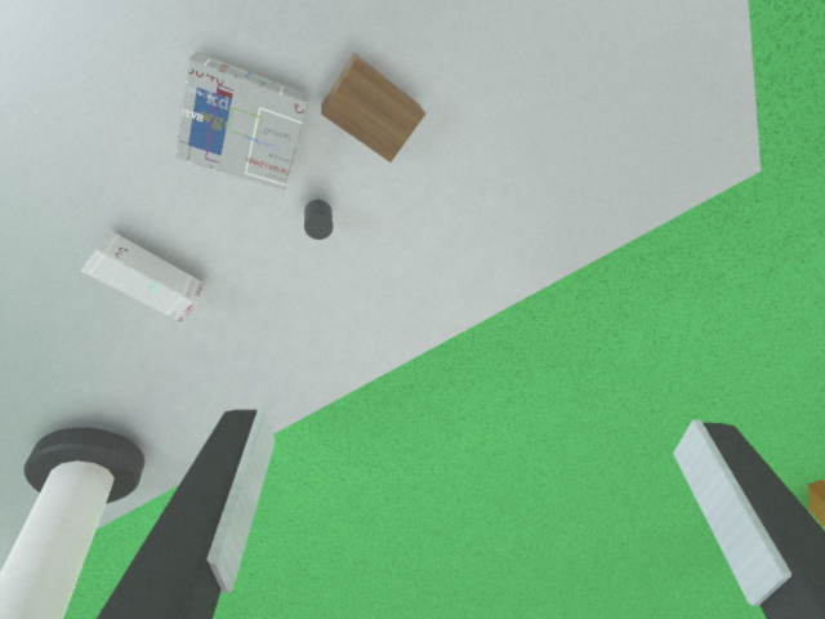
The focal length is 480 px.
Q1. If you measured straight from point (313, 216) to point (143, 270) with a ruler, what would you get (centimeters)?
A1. 11.7

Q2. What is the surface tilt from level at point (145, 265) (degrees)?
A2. 90

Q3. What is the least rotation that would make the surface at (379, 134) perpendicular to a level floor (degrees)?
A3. 90

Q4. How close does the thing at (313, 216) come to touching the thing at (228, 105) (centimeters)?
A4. 2.2

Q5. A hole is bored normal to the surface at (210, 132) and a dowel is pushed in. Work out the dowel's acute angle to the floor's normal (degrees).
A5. 0

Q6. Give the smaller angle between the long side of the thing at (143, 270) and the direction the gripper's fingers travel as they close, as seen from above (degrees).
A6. 43

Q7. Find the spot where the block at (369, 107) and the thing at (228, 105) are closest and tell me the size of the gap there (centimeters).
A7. 0.8

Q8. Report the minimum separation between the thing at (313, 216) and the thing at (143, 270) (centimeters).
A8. 9.1

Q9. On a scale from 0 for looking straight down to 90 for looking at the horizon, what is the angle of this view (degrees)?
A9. 38

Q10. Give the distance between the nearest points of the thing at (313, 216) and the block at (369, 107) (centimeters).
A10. 5.2

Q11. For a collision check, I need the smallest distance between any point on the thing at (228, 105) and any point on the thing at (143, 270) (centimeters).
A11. 7.9

